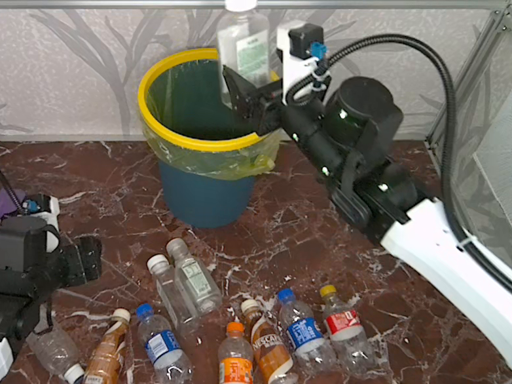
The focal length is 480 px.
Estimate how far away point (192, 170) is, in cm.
88.1
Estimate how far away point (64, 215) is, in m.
1.10
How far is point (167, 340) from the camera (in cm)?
84.7
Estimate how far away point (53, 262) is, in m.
0.70
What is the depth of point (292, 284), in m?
0.98
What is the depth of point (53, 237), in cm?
63.6
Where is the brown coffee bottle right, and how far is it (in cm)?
(268, 343), 84.0 cm
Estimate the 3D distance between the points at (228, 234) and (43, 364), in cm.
45.2
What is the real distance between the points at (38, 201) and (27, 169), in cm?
51.0
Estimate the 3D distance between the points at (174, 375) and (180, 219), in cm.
36.5
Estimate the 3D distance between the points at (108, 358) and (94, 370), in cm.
3.0
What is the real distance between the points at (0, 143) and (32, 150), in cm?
9.3
